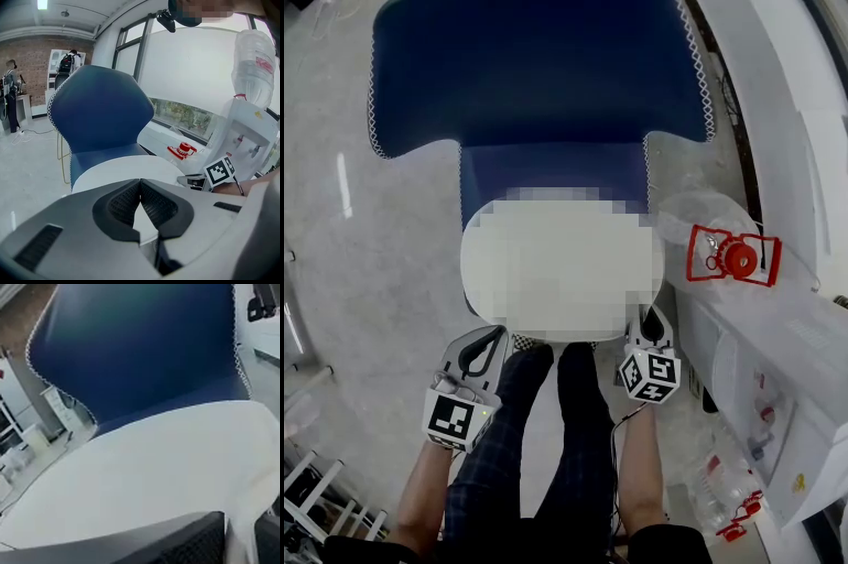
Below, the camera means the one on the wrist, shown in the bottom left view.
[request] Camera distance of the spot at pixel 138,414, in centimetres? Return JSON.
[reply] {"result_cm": 46.0}
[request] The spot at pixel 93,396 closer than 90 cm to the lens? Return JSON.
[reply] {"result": true}
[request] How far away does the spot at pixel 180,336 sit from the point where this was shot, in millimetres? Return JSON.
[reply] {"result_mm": 342}
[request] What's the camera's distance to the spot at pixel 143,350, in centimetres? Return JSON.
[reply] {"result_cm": 38.8}
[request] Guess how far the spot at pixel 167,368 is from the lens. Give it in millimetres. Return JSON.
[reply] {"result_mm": 388}
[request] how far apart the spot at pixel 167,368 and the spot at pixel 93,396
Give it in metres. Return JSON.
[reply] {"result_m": 0.192}
